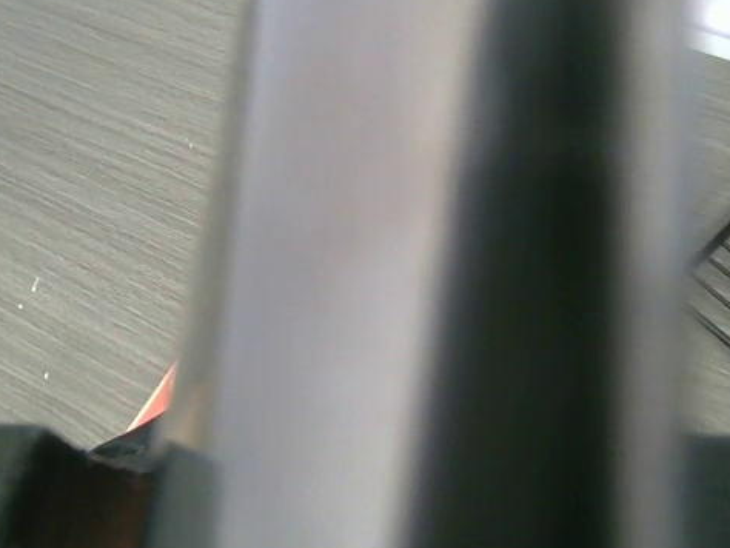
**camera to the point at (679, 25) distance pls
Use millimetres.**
444 millimetres, roughly.

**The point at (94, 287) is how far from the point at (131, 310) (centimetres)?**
3.3 centimetres

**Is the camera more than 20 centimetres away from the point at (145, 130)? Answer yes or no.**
yes

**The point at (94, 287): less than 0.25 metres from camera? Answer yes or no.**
no

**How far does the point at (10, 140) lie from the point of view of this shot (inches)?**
Close to 18.0 inches.

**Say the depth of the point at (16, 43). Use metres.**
Maybe 0.496 metres.

